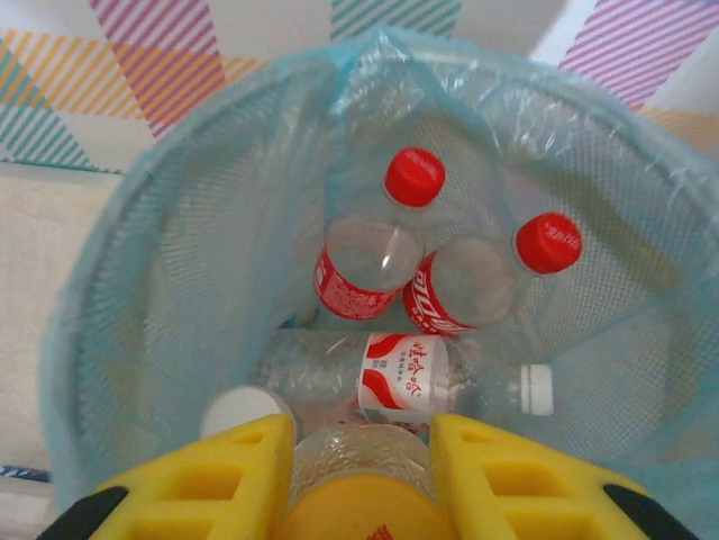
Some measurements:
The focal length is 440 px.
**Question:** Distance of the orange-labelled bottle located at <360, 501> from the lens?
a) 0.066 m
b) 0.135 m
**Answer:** a

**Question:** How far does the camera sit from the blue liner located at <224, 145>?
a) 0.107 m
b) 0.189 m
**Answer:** b

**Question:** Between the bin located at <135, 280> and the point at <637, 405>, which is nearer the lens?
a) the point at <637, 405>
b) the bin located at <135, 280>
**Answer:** b

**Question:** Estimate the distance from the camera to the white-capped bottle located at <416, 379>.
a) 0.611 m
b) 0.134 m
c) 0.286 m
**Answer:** c

